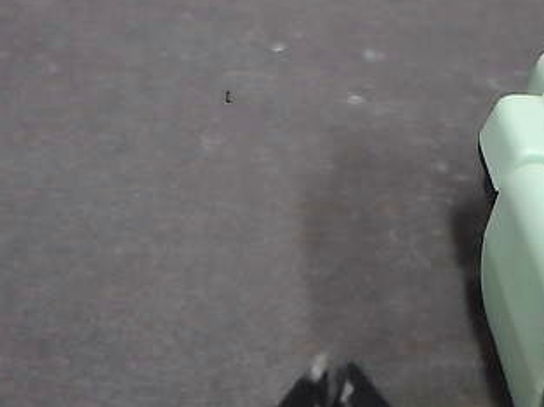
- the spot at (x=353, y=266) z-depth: 13.2 in
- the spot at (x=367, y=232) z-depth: 14.0 in
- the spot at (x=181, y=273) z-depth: 12.7 in
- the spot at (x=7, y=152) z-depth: 15.3 in
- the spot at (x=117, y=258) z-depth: 12.9 in
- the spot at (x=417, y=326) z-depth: 12.0 in
